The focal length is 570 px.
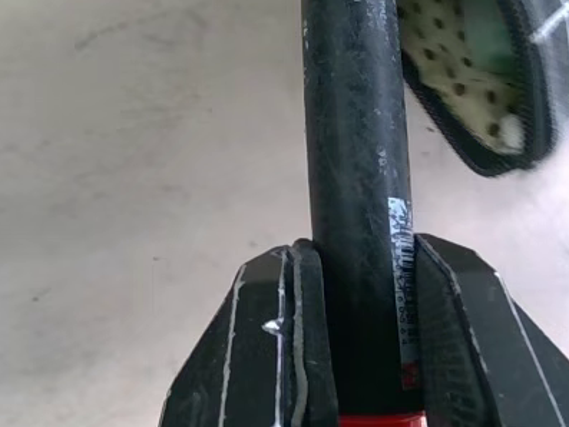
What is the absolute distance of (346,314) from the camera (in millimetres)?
88

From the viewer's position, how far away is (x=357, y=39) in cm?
9.7

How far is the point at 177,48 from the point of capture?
179mm

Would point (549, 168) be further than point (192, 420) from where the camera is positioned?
Yes

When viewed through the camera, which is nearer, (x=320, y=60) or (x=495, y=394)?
(x=495, y=394)

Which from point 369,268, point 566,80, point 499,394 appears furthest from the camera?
point 566,80

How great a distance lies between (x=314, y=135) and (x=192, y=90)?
9.1cm

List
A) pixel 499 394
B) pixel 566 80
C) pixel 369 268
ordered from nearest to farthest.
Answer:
pixel 499 394
pixel 369 268
pixel 566 80

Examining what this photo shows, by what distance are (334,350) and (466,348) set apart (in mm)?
26

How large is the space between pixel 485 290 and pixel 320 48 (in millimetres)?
51

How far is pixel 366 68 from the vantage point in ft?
0.315

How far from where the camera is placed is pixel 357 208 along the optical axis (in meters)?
0.091

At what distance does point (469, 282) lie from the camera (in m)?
0.072

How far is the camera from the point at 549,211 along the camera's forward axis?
0.636ft

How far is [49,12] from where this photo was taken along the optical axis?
0.177m

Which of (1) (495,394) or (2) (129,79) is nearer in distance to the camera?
(1) (495,394)

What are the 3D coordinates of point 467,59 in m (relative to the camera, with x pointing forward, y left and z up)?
(0.186, -0.062, 0.052)

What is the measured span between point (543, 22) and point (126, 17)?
0.129 meters

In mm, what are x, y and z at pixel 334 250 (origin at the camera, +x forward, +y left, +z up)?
(91, -8, -6)

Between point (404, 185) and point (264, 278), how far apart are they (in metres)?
0.032

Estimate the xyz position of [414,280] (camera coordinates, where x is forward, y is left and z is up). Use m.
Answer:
(0.089, -0.021, -0.011)

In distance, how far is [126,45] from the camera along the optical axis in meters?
0.178
